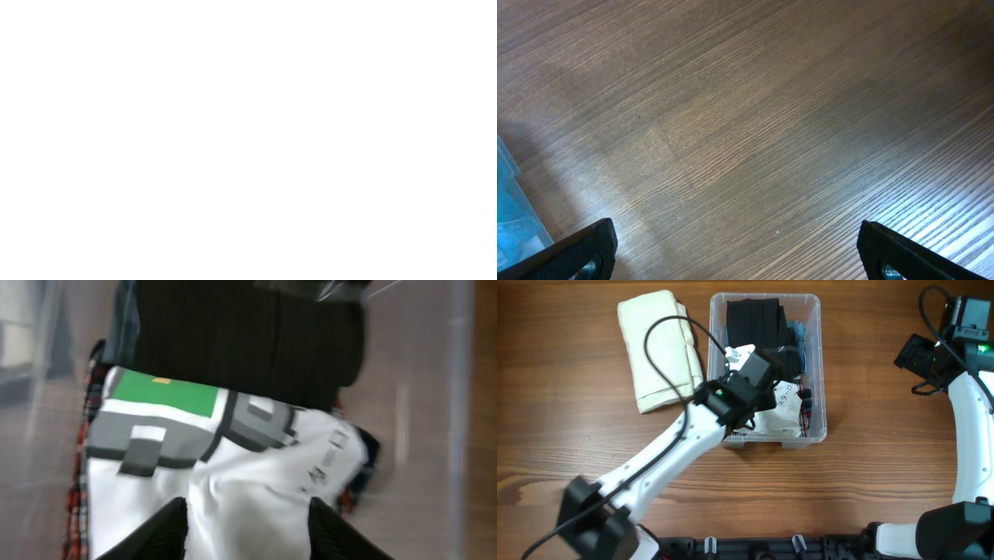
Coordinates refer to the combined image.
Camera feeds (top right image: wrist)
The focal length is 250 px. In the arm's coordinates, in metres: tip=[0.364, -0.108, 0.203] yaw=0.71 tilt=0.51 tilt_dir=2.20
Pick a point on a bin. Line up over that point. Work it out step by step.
Bin: pixel (508, 210)
Spot straight below the gripper: (736, 182)
Error right in the picture ≈ -0.243 m
Error up in the picture ≈ -0.028 m
Picture right, in the arm's axes = (cos(yaw), sin(yaw)) = (cos(0.71), sin(0.71)) = (0.758, 0.652)
Picture up, in the arm's axes = (-sin(yaw), cos(yaw)) = (-0.652, 0.758)
Move = error right * picture right + error up * picture up = -0.243 * (0.758, 0.652) + (-0.028) * (-0.652, 0.758) = (-0.166, -0.180) m
Target = tip + move = (0.364, -0.108) + (-0.166, -0.180) = (0.198, -0.288) m
Length of the move = sqrt((-0.166)^2 + (-0.180)^2) = 0.245 m
Lined up to begin with (within 0.02 m)? 0.245 >= 0.02, so no
